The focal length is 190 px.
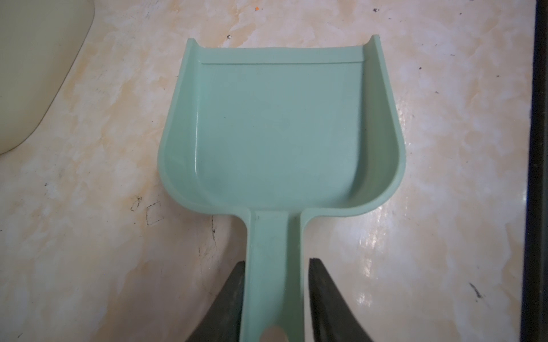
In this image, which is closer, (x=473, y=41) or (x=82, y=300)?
(x=82, y=300)

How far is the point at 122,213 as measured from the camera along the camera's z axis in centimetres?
13.3

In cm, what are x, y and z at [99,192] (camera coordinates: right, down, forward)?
(-12.8, 2.0, 13.8)

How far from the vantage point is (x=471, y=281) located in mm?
112

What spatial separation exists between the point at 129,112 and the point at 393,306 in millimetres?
222

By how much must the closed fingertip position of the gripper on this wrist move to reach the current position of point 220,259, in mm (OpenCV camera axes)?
(-35, 6, 28)

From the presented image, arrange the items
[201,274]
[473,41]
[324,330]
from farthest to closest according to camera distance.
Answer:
[473,41] → [201,274] → [324,330]

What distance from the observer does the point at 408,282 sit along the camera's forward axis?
0.113m

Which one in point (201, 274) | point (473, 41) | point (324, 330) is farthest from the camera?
point (473, 41)

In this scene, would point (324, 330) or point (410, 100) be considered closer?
point (324, 330)

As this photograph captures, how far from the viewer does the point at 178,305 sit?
11.8 centimetres

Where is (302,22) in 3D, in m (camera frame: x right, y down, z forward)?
(0.022, -0.111, 0.162)

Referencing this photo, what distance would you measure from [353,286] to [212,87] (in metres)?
0.160

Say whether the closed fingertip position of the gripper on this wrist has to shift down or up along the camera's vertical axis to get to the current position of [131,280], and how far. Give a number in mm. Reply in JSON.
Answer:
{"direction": "down", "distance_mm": 19}

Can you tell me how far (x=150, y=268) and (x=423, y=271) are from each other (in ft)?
0.556

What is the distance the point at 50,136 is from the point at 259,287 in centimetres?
19.9

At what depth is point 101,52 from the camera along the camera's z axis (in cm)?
16.8

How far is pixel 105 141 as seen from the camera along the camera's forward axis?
14.7 centimetres

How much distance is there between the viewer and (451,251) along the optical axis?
11.6 cm

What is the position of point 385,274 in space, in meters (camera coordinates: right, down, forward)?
(0.065, 0.062, 0.115)

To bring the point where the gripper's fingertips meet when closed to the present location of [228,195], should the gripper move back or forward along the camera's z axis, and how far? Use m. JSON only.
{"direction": "forward", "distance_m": 0.033}

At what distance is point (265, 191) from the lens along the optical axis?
12.7 centimetres

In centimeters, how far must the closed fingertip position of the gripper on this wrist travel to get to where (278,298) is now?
1.5

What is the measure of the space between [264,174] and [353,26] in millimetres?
136

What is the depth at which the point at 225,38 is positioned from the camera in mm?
163

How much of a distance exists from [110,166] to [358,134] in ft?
0.599

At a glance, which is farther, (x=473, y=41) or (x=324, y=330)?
(x=473, y=41)
